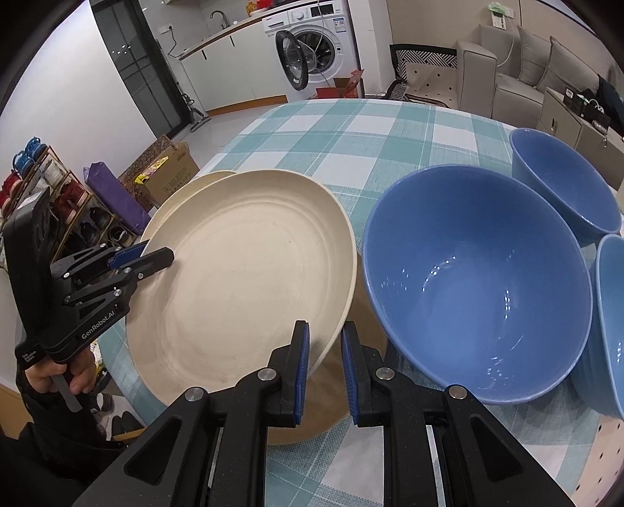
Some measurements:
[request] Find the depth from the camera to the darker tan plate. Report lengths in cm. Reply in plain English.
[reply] Approximately 14.8 centimetres.
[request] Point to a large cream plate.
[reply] x=250, y=281
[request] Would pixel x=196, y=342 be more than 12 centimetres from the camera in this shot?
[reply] Yes
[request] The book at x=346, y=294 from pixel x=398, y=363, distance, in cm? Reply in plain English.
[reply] There isn't a book in this view.
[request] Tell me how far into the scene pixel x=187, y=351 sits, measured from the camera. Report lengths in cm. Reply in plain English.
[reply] It's about 15.2 centimetres away.
